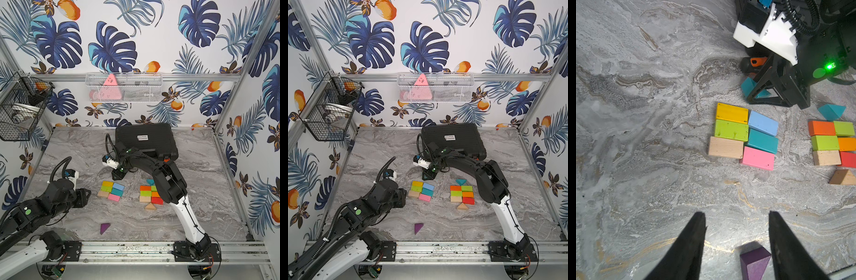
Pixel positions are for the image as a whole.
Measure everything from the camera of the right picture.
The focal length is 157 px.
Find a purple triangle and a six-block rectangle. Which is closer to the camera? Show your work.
Purple triangle: pixel (754, 265), depth: about 22.6 cm
Six-block rectangle: pixel (742, 135), depth: about 28.1 cm
Depths: 22.6 < 28.1
Closer: purple triangle
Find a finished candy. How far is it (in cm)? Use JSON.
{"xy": [834, 145], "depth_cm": 34.0}
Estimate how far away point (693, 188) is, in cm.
24.9
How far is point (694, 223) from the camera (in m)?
0.082
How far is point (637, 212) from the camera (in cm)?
21.9
